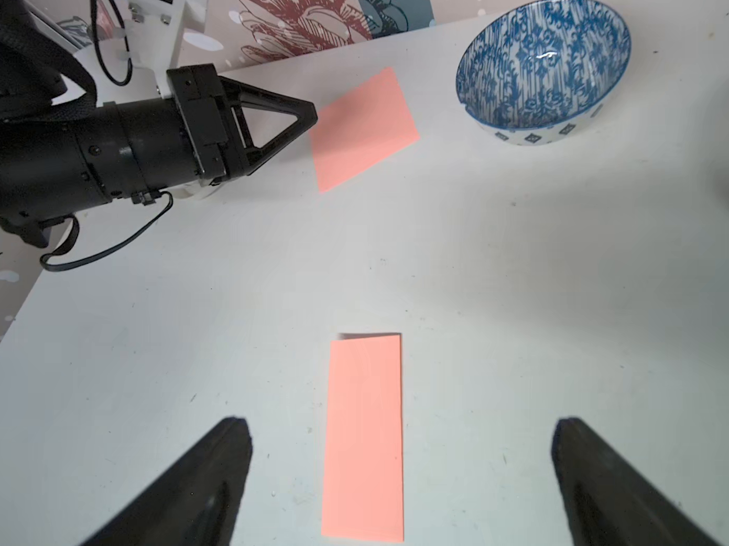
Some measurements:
I need to move sideways to line up with the strip at <364, 434>, and the move is 2.6 centimeters to the left.
Along the gripper's pointing direction, the strip at <364, 434> lies ahead of the fingertips by 10.5 centimeters.
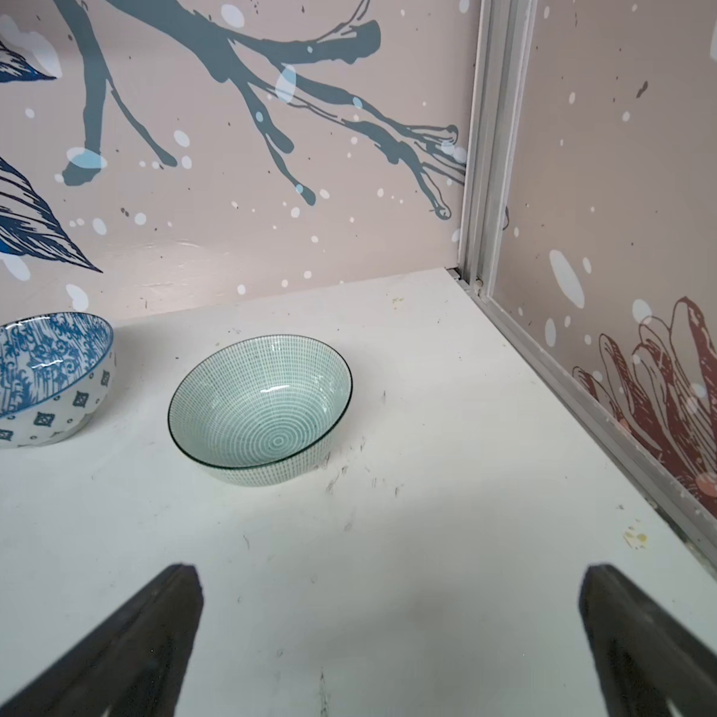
I need to move sideways to line up with the blue patterned bowl at <9, 378>, and the move is 30.2 centimeters to the left.
Along the gripper's pointing direction, the blue patterned bowl at <9, 378> lies ahead of the fingertips by 21.2 centimeters.
